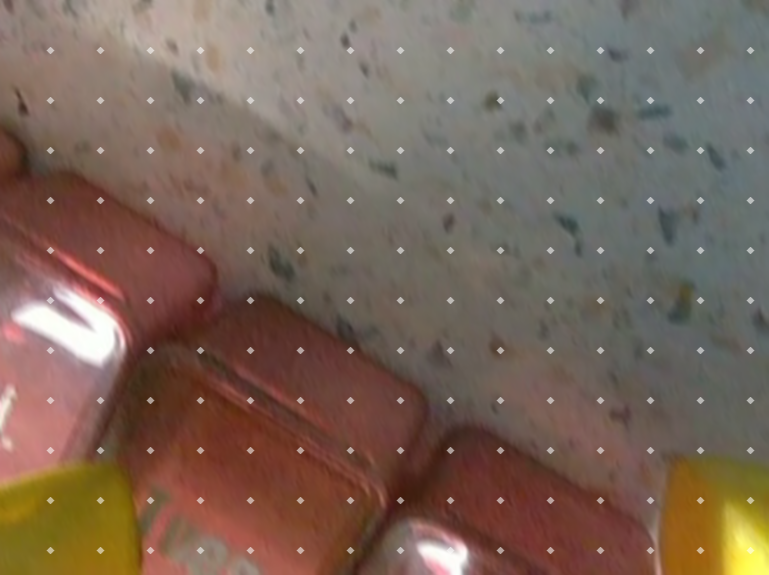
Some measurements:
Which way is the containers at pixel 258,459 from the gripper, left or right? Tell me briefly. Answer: Left!
